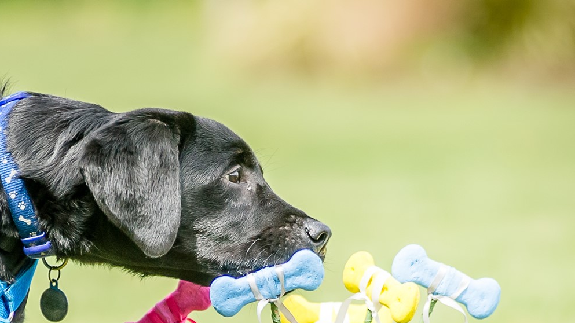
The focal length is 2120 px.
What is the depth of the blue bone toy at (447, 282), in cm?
532.0
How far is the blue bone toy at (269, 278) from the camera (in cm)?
539.1
